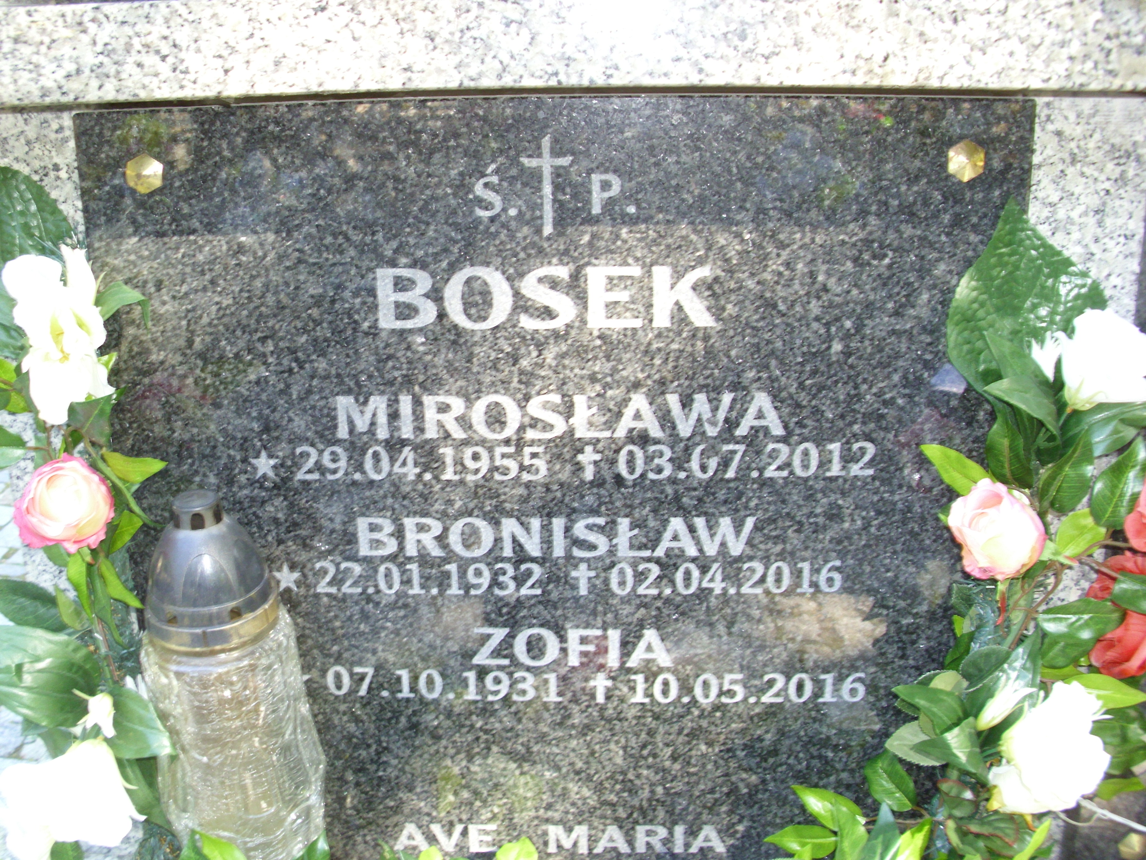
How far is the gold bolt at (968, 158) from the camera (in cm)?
72.6
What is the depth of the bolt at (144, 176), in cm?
73.1
